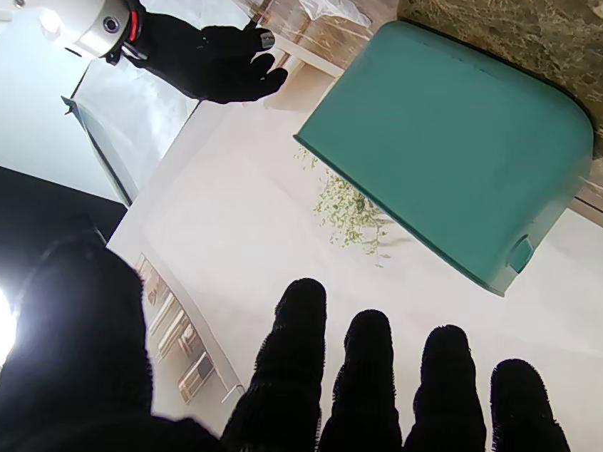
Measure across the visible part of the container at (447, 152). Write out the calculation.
Physical span ≈ 14.8 cm
Edges: (395, 220), (513, 64)
Span in the image = √((513 - 395)² + (220 - 64)²) = 196 px
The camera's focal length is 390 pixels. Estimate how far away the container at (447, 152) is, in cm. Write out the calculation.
Depth = focal length × physical span / span in the image = 390 × 14.8 / 196 = 29.4 cm
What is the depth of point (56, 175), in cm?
284.9
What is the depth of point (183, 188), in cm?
106.4
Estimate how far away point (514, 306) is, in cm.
56.8
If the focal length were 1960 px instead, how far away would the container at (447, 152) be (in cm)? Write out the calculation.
Depth = focal length × physical span / span in the image = 1960 × 14.8 / 196 = 148.0 cm
